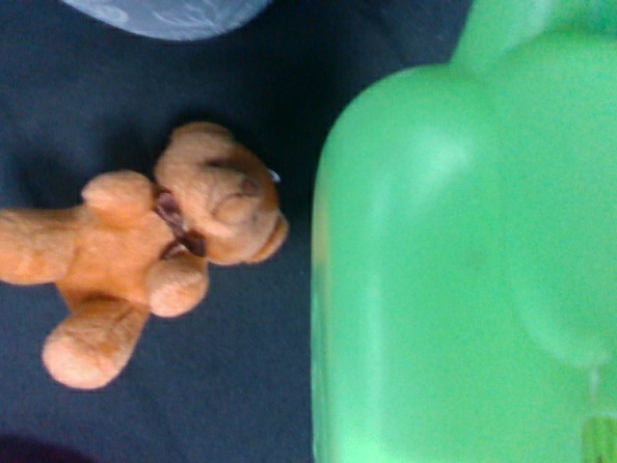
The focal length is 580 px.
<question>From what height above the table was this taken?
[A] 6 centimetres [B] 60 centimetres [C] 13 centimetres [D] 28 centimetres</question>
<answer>[D] 28 centimetres</answer>
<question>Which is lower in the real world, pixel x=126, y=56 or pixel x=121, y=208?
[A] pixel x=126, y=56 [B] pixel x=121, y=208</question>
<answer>[A] pixel x=126, y=56</answer>
